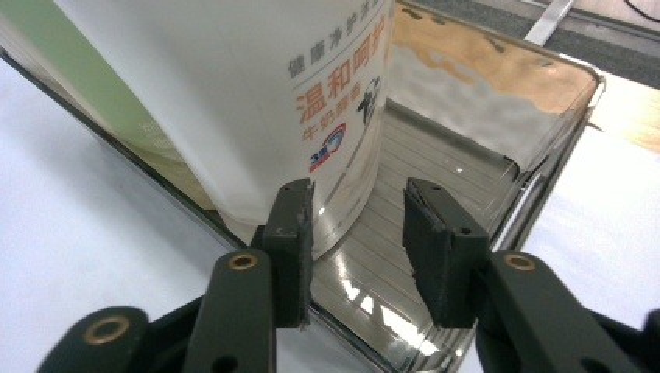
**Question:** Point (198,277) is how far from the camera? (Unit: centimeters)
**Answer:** 18.8

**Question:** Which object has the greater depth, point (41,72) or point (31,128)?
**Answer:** point (31,128)

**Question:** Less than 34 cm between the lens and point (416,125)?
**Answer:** yes

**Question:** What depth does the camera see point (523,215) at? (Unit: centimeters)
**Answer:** 11.9

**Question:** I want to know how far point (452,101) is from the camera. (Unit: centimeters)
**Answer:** 20.9

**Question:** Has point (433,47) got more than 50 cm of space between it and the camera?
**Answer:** no

